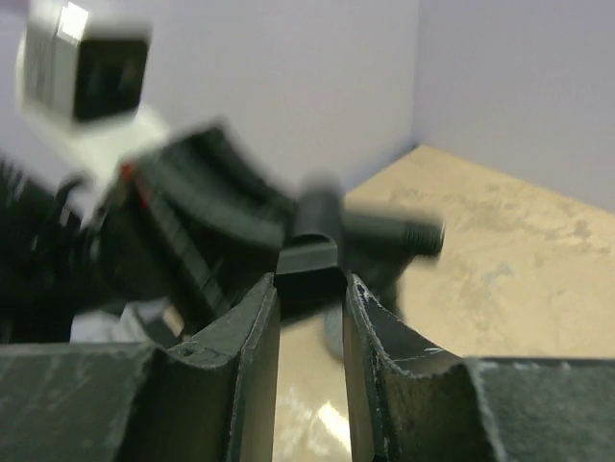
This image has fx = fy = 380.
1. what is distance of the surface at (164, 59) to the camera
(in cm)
50.1 cm
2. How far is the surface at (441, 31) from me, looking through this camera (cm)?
74.5 cm
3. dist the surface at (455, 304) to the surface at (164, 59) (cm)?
54.2 cm
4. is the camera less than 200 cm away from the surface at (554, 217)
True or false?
true
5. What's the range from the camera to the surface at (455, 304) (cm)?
57.4 cm
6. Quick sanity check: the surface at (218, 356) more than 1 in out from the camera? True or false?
true
